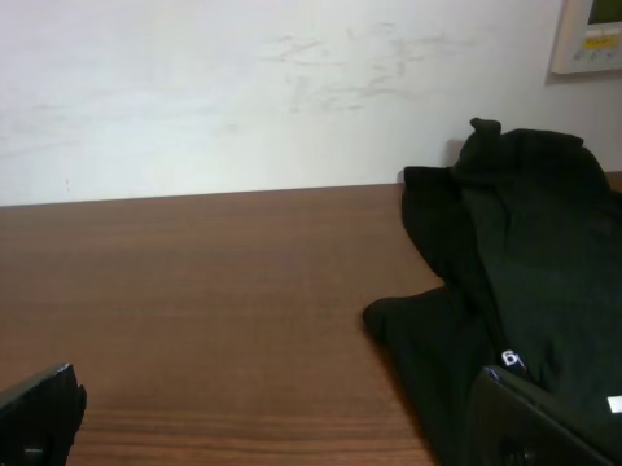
how far away is the surface at <551, 105> from the camera in this shot Answer: about 58.6 cm
How distant is the surface at <220, 64> from the surface at <568, 277>? Answer: about 45.2 cm
Looking at this photo, what's the depth of the surface at <220, 64>? Answer: about 53.5 cm
